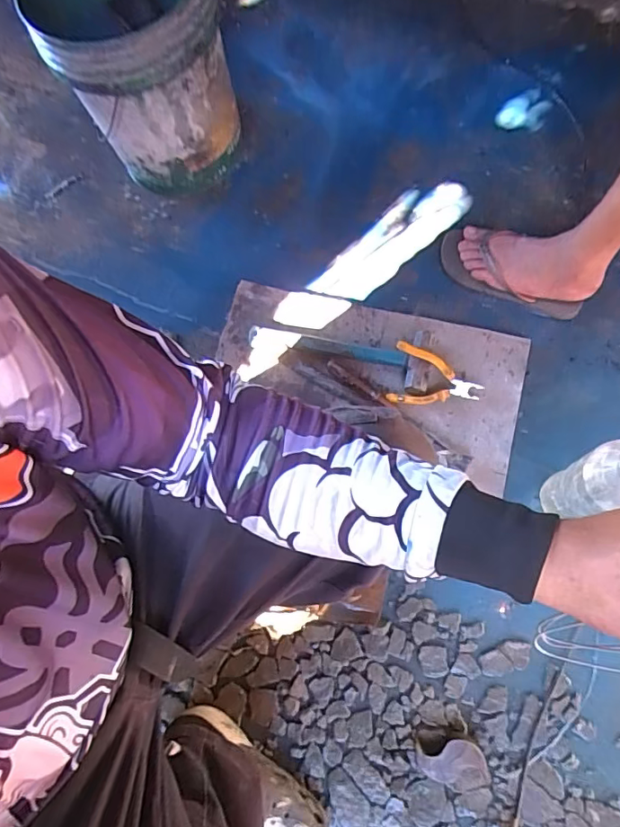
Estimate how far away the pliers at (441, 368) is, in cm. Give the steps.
Edge pixels: (386, 392), (481, 392)
True size parallel to the image plane ≈ 15.9 cm
Size in pixels = 481 - 386 = 95 px
Focal length ≈ 510 px
Depth = focal length × true size / size in pixels = 510 × 15.9 / 95 = 85.4 cm
